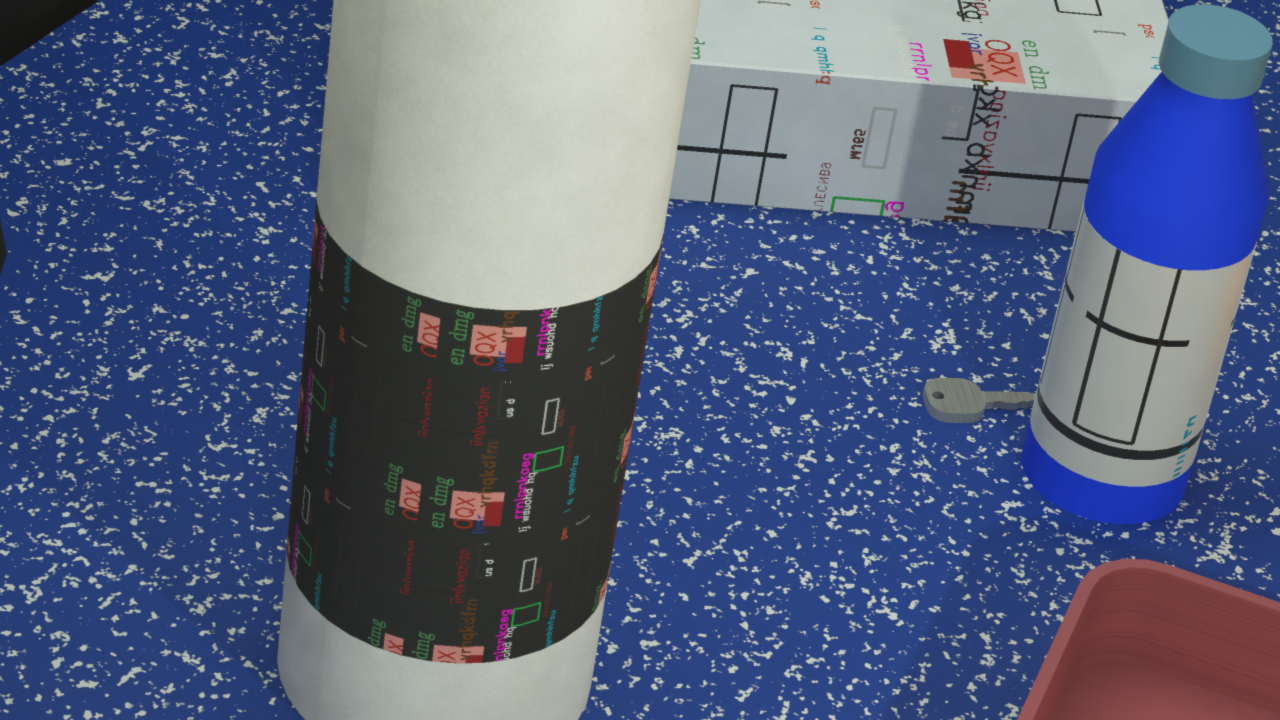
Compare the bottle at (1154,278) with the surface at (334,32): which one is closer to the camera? The surface at (334,32).
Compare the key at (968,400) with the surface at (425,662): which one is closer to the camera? The surface at (425,662).
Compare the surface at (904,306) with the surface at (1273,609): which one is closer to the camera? The surface at (1273,609).
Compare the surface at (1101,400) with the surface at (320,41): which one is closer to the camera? The surface at (1101,400).
